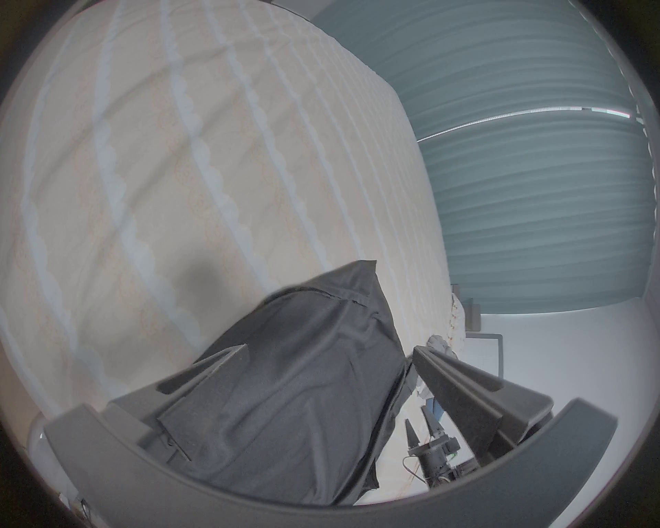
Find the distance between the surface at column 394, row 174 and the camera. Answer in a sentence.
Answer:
The distance from the camera to the surface at column 394, row 174 is 43.2 centimetres.
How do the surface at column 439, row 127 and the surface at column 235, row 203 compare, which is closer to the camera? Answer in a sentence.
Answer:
Weighing the surface at column 439, row 127 against the surface at column 235, row 203 for camera distance, the nearer is the surface at column 235, row 203.
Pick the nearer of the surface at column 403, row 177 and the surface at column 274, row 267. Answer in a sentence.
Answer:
Of the surface at column 274, row 267 and the surface at column 403, row 177, the one nearer the lens is the surface at column 274, row 267.
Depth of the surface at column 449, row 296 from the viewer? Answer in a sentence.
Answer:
Seen from the camera, the surface at column 449, row 296 lies at a depth of 111.4 centimetres.
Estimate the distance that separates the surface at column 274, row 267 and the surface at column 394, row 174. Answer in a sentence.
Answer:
Taking depth into account, the surface at column 274, row 267 and the surface at column 394, row 174 are 42.6 centimetres apart.
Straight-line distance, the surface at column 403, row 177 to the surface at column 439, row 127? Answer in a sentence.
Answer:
From the surface at column 403, row 177 to the surface at column 439, row 127 it is 101.6 centimetres.
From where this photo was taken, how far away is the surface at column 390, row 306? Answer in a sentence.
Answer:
The surface at column 390, row 306 sits 34.0 centimetres from the camera.
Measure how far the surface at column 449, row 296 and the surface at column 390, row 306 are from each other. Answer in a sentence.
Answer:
From the surface at column 449, row 296 to the surface at column 390, row 306 it is 108.0 centimetres.
